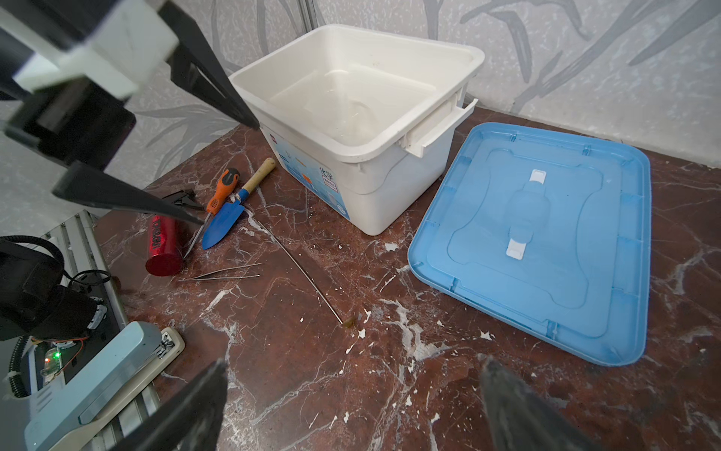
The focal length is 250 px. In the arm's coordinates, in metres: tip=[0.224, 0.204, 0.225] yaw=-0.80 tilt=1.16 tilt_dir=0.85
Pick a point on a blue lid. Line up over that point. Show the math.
Blue lid: at (531, 241)
Going straight down, the gripper lands at: (387, 420)
Gap right in the picture ≈ 0.210 m
Gap up in the picture ≈ 0.175 m
Picture right, in the arm's axes = (cos(yaw), sin(yaw)) = (cos(-0.80), sin(-0.80)) = (0.697, -0.717)
Picture up, in the arm's axes = (-sin(yaw), cos(yaw)) = (0.717, 0.697)
Move = gap right * picture right + gap up * picture up = 0.210 * (0.697, -0.717) + 0.175 * (0.717, 0.697) = (0.272, -0.029) m
New position = tip + move = (0.224, 0.204) + (0.272, -0.029) = (0.496, 0.175) m
Distance to move = sqrt(0.272^2 + (-0.029)^2) = 0.274 m
Lined up to begin with (within 0.02 m)? 0.274 >= 0.02, so no
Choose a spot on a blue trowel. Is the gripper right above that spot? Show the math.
Blue trowel: at (234, 209)
Going straight down, the gripper lands at: (387, 420)
Gap right in the picture ≈ -0.254 m
Gap up in the picture ≈ 0.307 m
Picture right, in the arm's axes = (cos(yaw), sin(yaw)) = (cos(-0.80), sin(-0.80)) = (0.697, -0.717)
Picture up, in the arm's axes = (-sin(yaw), cos(yaw)) = (0.717, 0.697)
Move = gap right * picture right + gap up * picture up = -0.254 * (0.697, -0.717) + 0.307 * (0.717, 0.697) = (0.043, 0.396) m
New position = tip + move = (0.224, 0.204) + (0.043, 0.396) = (0.267, 0.600) m
Distance to move = sqrt(0.043^2 + 0.396^2) = 0.398 m
Lined up (within 0.02 m)? 0.398 >= 0.02, so no
